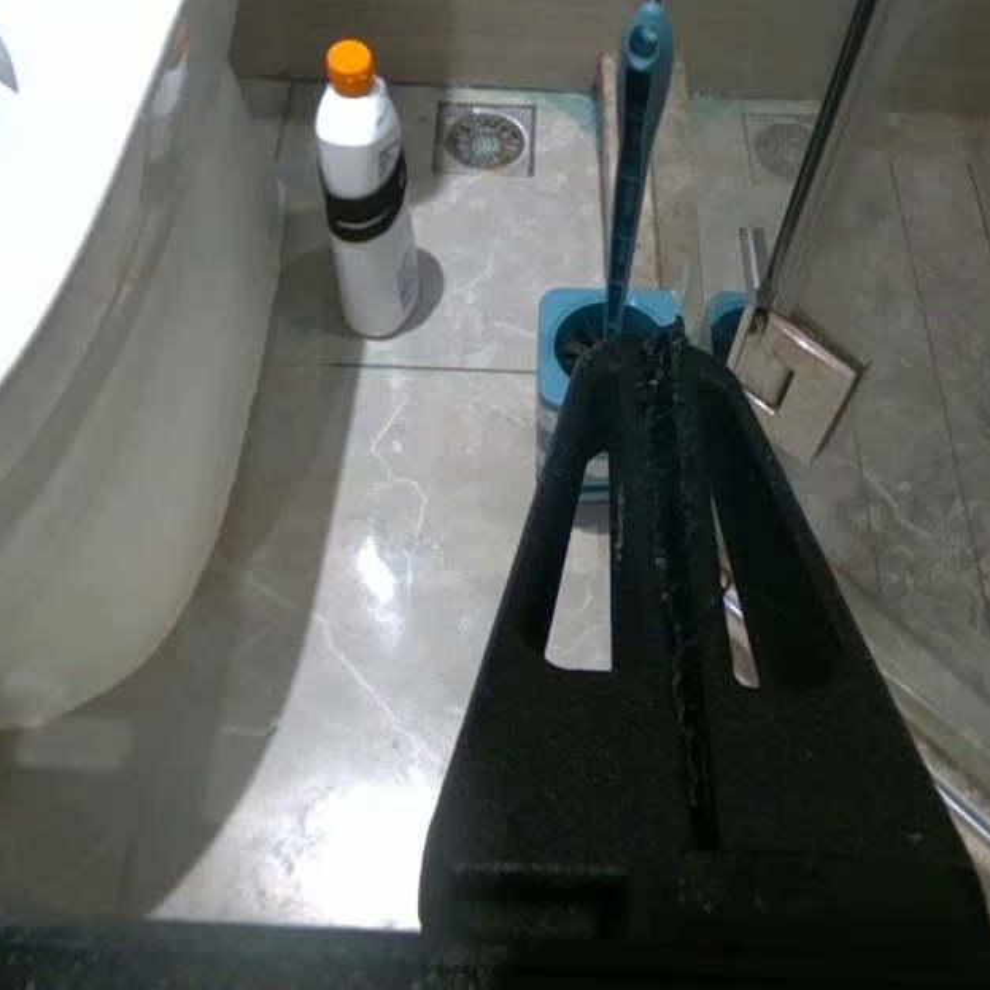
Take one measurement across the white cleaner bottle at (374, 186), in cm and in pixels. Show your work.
Actual size ≈ 5.6 cm
Edges: (325, 192), (405, 183)
Size in pixels = √((405 - 325)² + (192 - 183)²) = 81 px
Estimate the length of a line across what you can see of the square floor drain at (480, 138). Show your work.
Actual size ≈ 8.5 cm
Edges: (438, 137), (532, 141)
Size in pixels = √((532 - 438)² + (141 - 137)²) = 94 px
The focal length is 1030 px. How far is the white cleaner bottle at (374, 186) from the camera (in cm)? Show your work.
Depth = focal length · actual size / size in pixels = 1030 · 5.6 / 81 = 71.2 cm
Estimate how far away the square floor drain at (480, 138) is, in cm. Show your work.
Depth = focal length · actual size / size in pixels = 1030 · 8.5 / 94 = 93.1 cm
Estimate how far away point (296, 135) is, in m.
0.915
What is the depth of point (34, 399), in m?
0.395
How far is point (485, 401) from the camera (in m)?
0.798
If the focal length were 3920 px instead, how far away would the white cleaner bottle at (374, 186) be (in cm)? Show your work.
Depth = focal length · actual size / size in pixels = 3920 · 5.6 / 81 = 271.0 cm
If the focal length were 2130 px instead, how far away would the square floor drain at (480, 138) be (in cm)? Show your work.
Depth = focal length · actual size / size in pixels = 2130 · 8.5 / 94 = 192.6 cm
